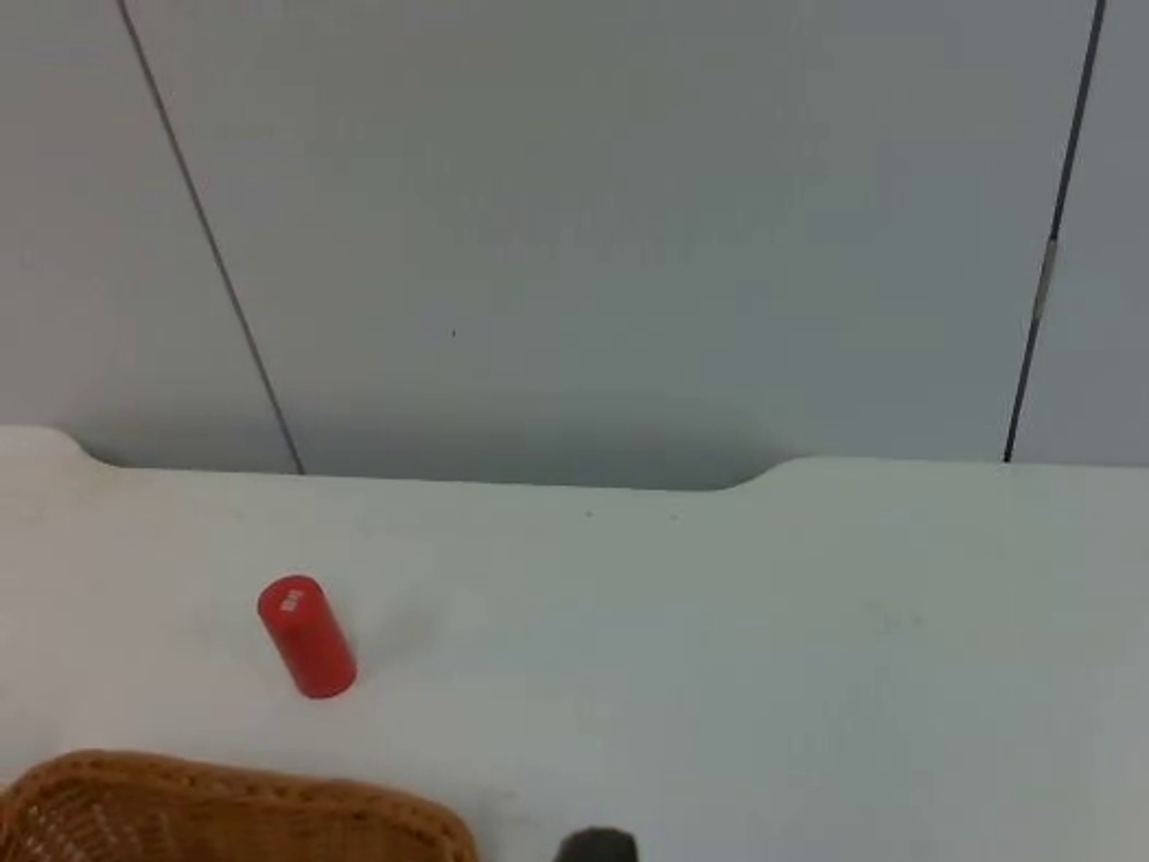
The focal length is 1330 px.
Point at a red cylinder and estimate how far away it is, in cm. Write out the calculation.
Position in the image: (294, 607)
Edge pixels: (278, 651), (335, 623)
Apparent span = √((335 − 278)² + (651 − 623)²) = 64 px
Physical span ≈ 2.7 cm
Depth = focal length × physical span ÷ apparent span = 1330 × 2.7 ÷ 64 = 56.1 cm
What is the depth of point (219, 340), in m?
0.69
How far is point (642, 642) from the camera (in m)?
0.64
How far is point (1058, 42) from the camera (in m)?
0.52
